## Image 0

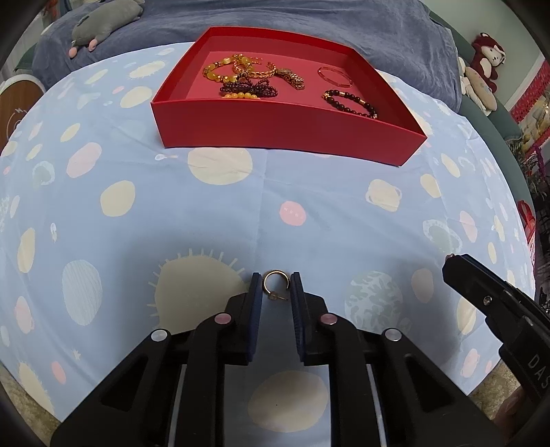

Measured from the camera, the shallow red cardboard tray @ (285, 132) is 0.155 m away.
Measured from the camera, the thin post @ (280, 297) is 0.124 m away.
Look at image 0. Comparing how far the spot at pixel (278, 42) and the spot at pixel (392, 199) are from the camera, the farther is the spot at pixel (278, 42).
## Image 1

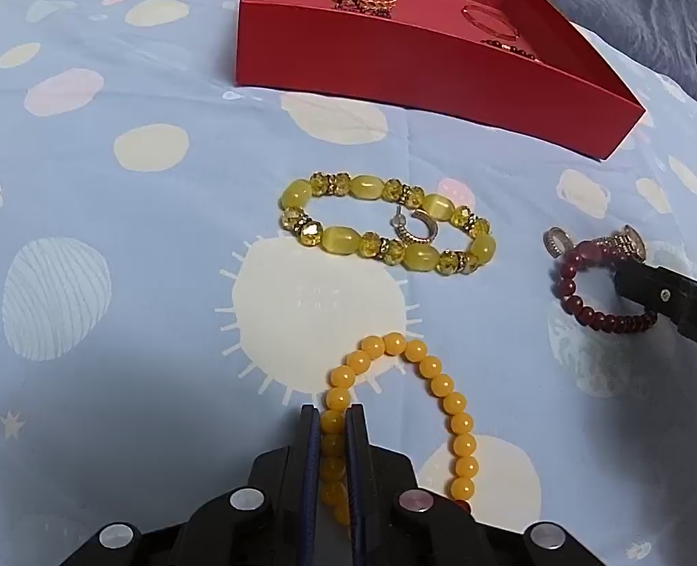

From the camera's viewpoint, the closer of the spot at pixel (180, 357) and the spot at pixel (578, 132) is the spot at pixel (180, 357).
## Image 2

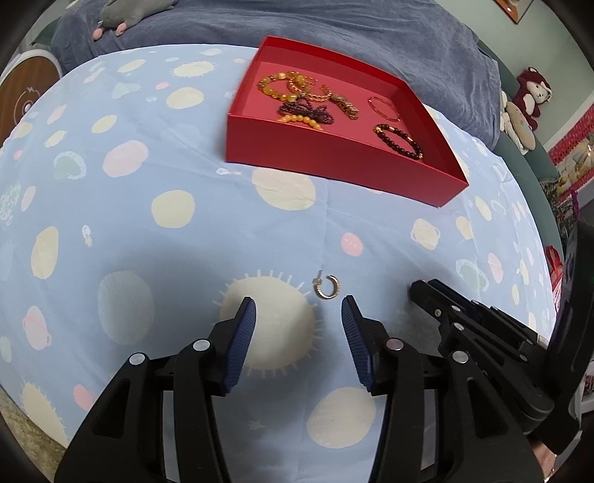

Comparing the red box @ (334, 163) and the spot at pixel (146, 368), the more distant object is the red box @ (334, 163).
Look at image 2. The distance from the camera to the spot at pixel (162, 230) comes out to 0.139 m.
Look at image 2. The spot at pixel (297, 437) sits 0.106 m from the camera.
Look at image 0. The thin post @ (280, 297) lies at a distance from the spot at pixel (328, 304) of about 0.032 m.
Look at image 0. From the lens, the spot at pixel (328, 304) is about 0.127 m away.
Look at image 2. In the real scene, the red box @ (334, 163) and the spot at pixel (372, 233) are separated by 0.067 m, point to point.
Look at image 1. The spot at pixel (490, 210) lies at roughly 0.188 m from the camera.
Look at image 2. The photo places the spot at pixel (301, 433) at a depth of 0.107 m.
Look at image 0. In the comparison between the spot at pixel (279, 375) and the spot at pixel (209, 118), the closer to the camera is the spot at pixel (279, 375).
